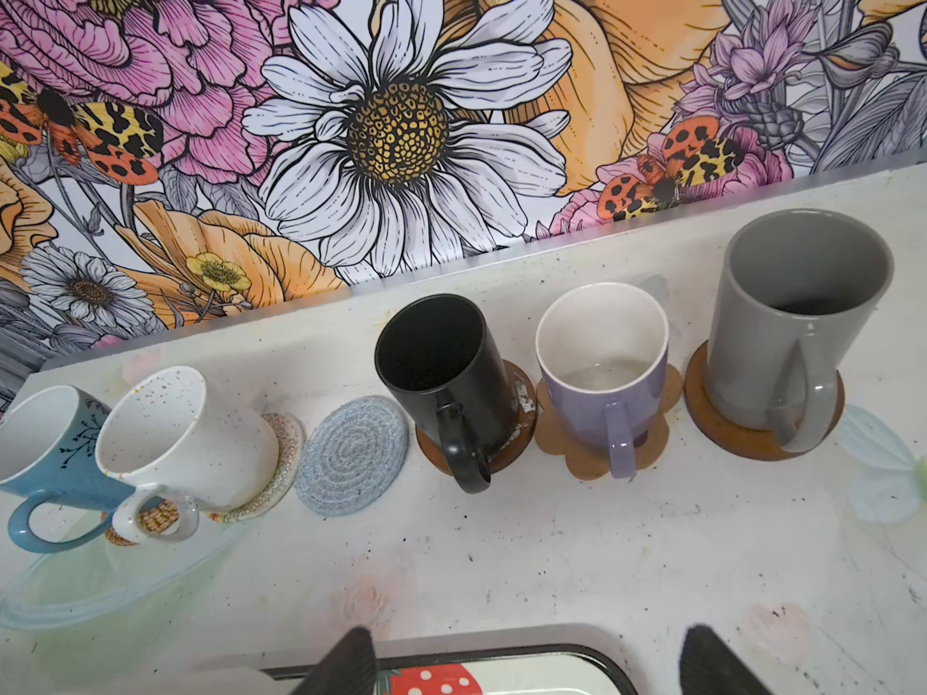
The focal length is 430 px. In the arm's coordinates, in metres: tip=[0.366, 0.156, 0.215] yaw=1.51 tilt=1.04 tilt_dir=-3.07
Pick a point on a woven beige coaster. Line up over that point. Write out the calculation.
Woven beige coaster: at (281, 438)
Spot straight below the gripper: (597, 676)
Gap right in the image ~ -0.286 m
Gap up in the image ~ 0.191 m
Image right, in the arm's axes = (cos(yaw), sin(yaw)) = (cos(1.51), sin(1.51)) = (0.061, 0.998)
Image up, in the arm's axes = (-sin(yaw), cos(yaw)) = (-0.998, 0.061)
Move = gap right * image right + gap up * image up = -0.286 * (0.061, 0.998) + 0.191 * (-0.998, 0.061) = (-0.208, -0.274) m
Goal = tip + move = (0.366, 0.156) + (-0.208, -0.274) = (0.158, -0.118) m
Distance to move = sqrt((-0.208)**2 + (-0.274)**2) = 0.344 m
Lined up already (within 0.02 m)? 0.344 >= 0.02, so no
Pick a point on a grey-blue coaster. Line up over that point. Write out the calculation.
Grey-blue coaster: at (352, 457)
Spot straight below the gripper: (597, 676)
Gap right in the image ~ -0.205 m
Gap up in the image ~ 0.163 m
Image right, in the arm's axes = (cos(yaw), sin(yaw)) = (cos(1.51), sin(1.51)) = (0.061, 0.998)
Image up, in the arm's axes = (-sin(yaw), cos(yaw)) = (-0.998, 0.061)
Move = gap right * image right + gap up * image up = -0.205 * (0.061, 0.998) + 0.163 * (-0.998, 0.061) = (-0.175, -0.195) m
Goal = tip + move = (0.366, 0.156) + (-0.175, -0.195) = (0.191, -0.039) m
Distance to move = sqrt((-0.175)**2 + (-0.195)**2) = 0.262 m
Lined up already (within 0.02 m)? 0.262 >= 0.02, so no
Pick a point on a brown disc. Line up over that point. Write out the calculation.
Brown disc: at (524, 397)
Spot straight below the gripper: (597, 676)
Gap right in the image ~ -0.045 m
Gap up in the image ~ 0.194 m
Image right, in the arm's axes = (cos(yaw), sin(yaw)) = (cos(1.51), sin(1.51)) = (0.061, 0.998)
Image up, in the arm's axes = (-sin(yaw), cos(yaw)) = (-0.998, 0.061)
Move = gap right * image right + gap up * image up = -0.045 * (0.061, 0.998) + 0.194 * (-0.998, 0.061) = (-0.196, -0.033) m
Goal = tip + move = (0.366, 0.156) + (-0.196, -0.033) = (0.170, 0.123) m
Distance to move = sqrt((-0.196)**2 + (-0.033)**2) = 0.199 m
Lined up already (within 0.02 m)? 0.199 >= 0.02, so no
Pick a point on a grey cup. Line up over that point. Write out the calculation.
Grey cup: at (795, 318)
Spot straight below the gripper: (597, 676)
Gap right in the image ~ 0.124 m
Gap up in the image ~ 0.142 m
Image right, in the arm's axes = (cos(yaw), sin(yaw)) = (cos(1.51), sin(1.51)) = (0.061, 0.998)
Image up, in the arm's axes = (-sin(yaw), cos(yaw)) = (-0.998, 0.061)
Move = gap right * image right + gap up * image up = 0.124 * (0.061, 0.998) + 0.142 * (-0.998, 0.061) = (-0.134, 0.132) m
Goal = tip + move = (0.366, 0.156) + (-0.134, 0.132) = (0.232, 0.288) m
Distance to move = sqrt((-0.134)**2 + 0.132**2) = 0.188 m
Lined up already (within 0.02 m)? 0.188 >= 0.02, so no
